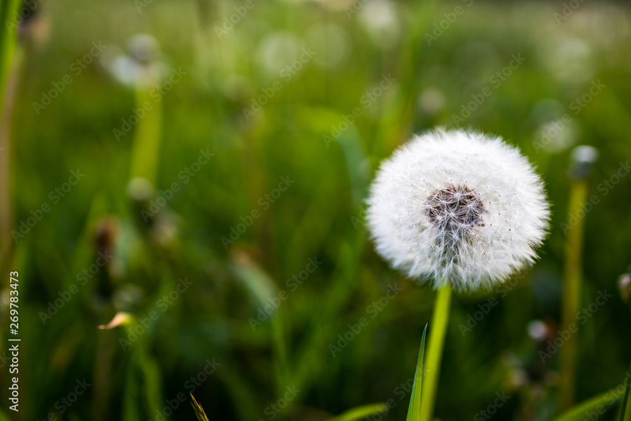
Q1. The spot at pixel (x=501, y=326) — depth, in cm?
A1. Around 26.9 centimeters

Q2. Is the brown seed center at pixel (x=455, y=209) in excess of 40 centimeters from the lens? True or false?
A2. False

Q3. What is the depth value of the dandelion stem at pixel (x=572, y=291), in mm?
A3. Around 221 millimeters

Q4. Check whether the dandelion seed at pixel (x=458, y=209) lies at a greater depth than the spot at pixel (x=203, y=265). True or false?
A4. False

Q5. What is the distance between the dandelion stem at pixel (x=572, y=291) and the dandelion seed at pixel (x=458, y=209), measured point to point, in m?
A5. Around 0.074 meters

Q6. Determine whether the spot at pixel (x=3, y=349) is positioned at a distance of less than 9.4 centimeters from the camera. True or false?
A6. False

